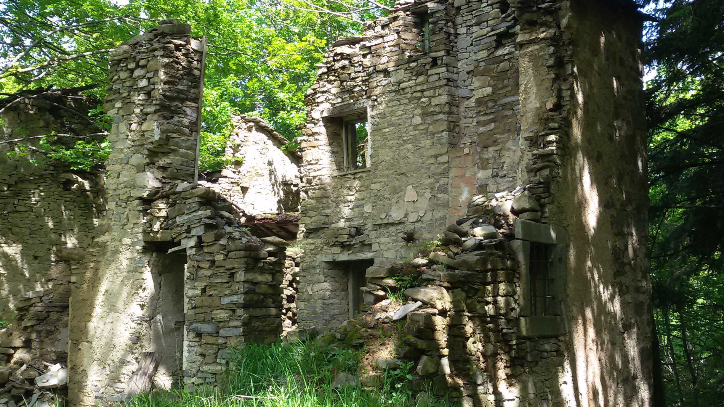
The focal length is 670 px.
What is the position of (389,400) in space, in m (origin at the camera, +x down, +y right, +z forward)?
(1.61, 0.22, 5.51)

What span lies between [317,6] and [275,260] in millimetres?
12899

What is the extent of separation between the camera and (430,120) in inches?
444

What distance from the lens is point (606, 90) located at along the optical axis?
9.38 m

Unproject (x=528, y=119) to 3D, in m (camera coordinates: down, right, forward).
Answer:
(-1.11, 2.20, 8.81)

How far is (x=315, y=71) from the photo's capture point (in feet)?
67.5

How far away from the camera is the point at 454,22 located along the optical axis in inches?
446

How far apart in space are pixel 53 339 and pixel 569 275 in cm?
764

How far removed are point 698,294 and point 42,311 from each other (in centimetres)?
1265

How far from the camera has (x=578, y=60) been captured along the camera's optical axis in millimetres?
8858

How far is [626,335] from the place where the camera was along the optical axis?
9.18 meters

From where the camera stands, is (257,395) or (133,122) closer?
(257,395)

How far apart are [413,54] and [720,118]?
16.4 ft

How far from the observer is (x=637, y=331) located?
9.46 m

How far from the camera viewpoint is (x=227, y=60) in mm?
16691

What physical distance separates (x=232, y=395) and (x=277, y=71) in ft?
49.4

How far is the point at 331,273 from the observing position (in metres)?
12.3

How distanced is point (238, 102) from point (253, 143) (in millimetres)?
5690

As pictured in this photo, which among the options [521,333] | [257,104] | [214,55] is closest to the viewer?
[521,333]

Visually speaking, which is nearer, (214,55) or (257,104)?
(214,55)

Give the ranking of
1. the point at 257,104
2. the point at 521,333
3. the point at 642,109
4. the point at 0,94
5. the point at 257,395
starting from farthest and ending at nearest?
the point at 257,104
the point at 0,94
the point at 642,109
the point at 521,333
the point at 257,395

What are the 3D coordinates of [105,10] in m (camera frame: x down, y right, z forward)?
(-3.94, -5.21, 13.87)

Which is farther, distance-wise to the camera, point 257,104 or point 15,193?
point 257,104
